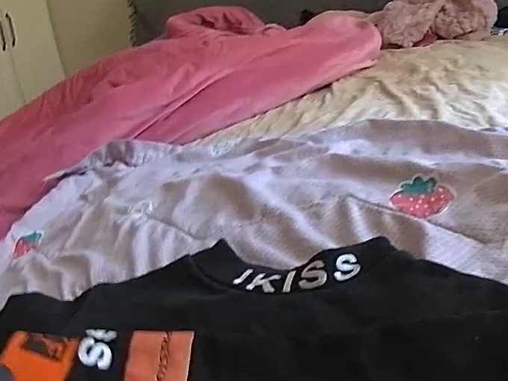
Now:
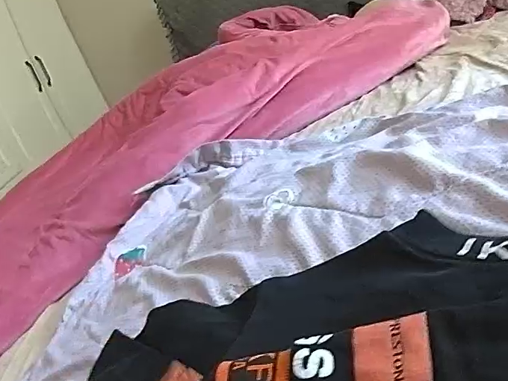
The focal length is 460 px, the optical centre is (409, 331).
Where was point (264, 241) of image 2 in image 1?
[116, 247]
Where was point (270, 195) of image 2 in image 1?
[136, 203]
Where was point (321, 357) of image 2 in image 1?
[102, 350]
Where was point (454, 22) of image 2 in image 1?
[390, 45]
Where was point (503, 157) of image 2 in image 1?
[324, 192]
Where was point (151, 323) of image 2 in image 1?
[8, 306]
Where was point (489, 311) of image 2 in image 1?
[227, 337]
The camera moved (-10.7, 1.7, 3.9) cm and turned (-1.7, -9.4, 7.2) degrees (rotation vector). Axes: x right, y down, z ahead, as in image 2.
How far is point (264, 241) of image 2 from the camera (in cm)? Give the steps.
Same point in image 1: (116, 247)
Lens distortion: too large to triangulate
Estimated depth ≈ 38.9 cm
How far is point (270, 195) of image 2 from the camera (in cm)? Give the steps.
Same point in image 1: (136, 203)
Lens distortion: too large to triangulate
Estimated depth ≈ 44.1 cm
